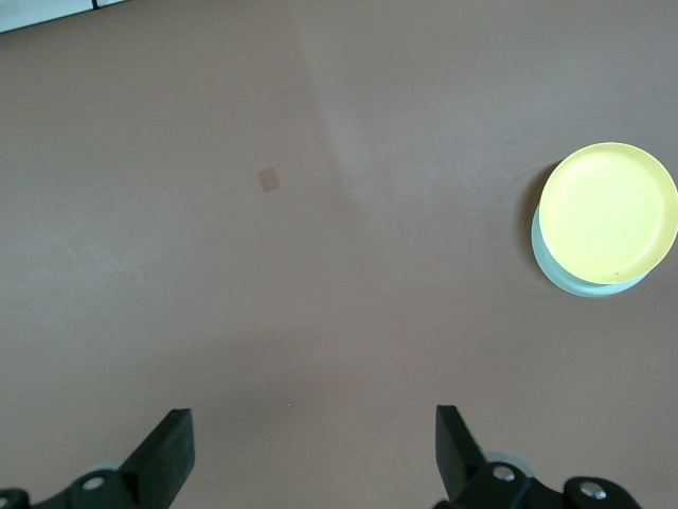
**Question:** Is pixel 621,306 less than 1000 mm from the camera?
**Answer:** Yes.

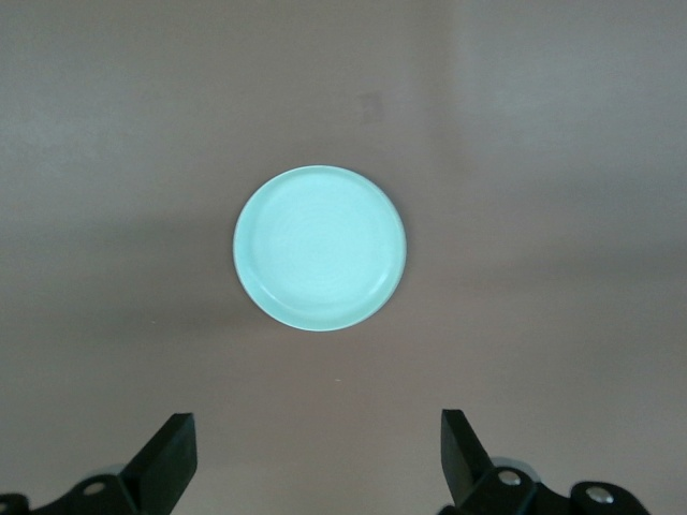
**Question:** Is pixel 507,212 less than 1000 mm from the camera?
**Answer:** Yes.

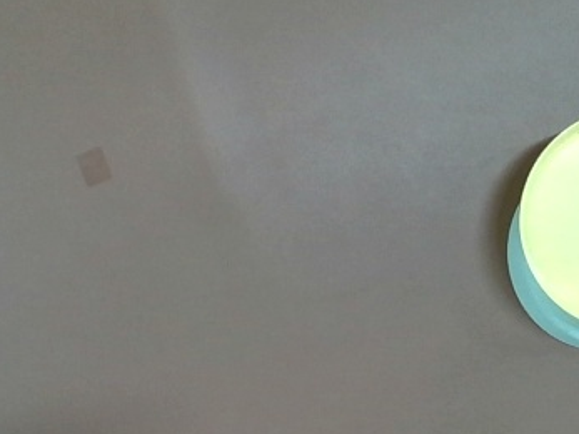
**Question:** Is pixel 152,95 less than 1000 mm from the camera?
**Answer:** Yes.

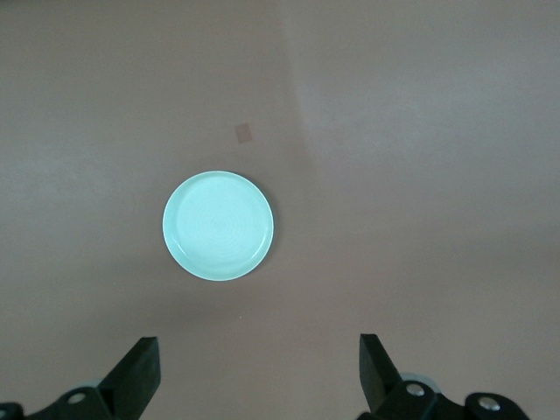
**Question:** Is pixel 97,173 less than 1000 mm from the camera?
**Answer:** Yes.

